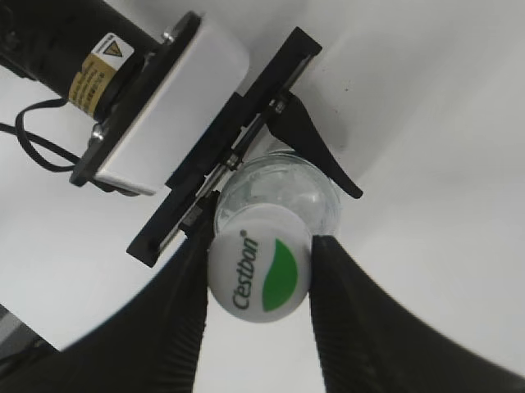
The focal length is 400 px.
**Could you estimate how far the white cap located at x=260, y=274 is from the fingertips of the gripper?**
1.9 cm

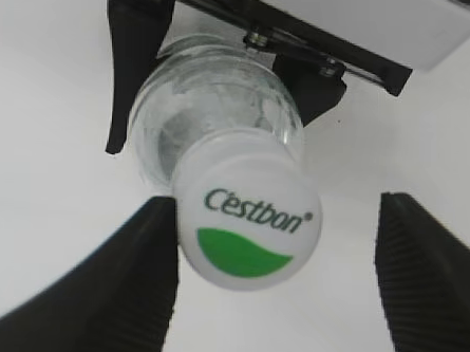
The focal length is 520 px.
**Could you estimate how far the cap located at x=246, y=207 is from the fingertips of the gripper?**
2.6 cm

